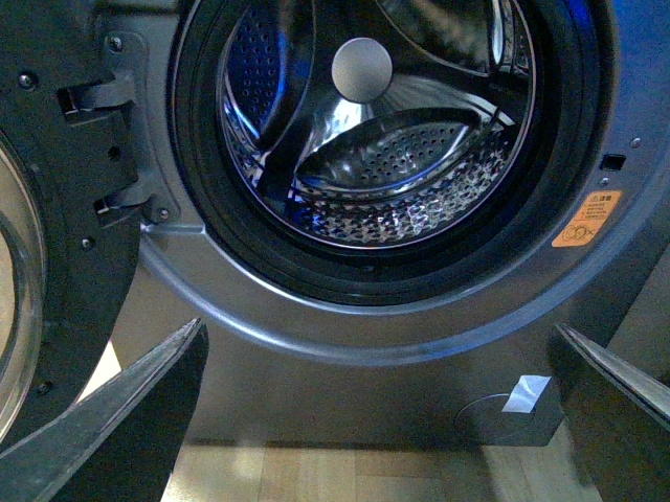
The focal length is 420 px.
Depth reading at the machine at (314, 366) (cm)?

52.6 cm.

So which is further, the spot at pixel (530, 435) or the open door at (41, 260)?

The spot at pixel (530, 435).

How far from the camera would you say the spot at pixel (460, 447) is (cm)?

64.3 cm.

Is the spot at pixel (552, 350) nearer to the point the photo was taken from than the spot at pixel (99, 281)? (Y/N)

Y.

What's the range from the camera to the spot at pixel (159, 164) (cm)?

37.4 cm.

Is the spot at pixel (515, 236) nearer the camera than the spot at pixel (394, 385), or is it the reverse?

The spot at pixel (515, 236).

